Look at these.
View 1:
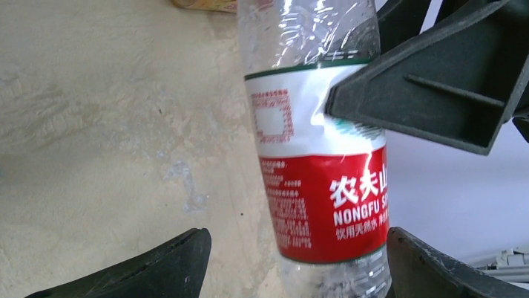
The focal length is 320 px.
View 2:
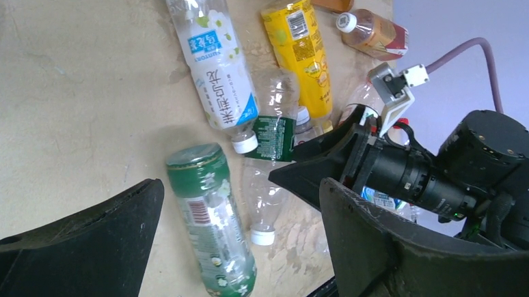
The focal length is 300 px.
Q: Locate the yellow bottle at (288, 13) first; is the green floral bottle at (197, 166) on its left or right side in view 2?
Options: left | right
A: left
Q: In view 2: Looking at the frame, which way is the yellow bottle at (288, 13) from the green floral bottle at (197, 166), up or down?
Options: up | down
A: up
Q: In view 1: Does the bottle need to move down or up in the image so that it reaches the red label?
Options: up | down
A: down
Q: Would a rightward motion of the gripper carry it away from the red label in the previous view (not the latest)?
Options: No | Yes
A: No
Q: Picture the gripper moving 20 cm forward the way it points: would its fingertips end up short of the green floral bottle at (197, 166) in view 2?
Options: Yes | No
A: No
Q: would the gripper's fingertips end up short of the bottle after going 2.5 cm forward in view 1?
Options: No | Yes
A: Yes
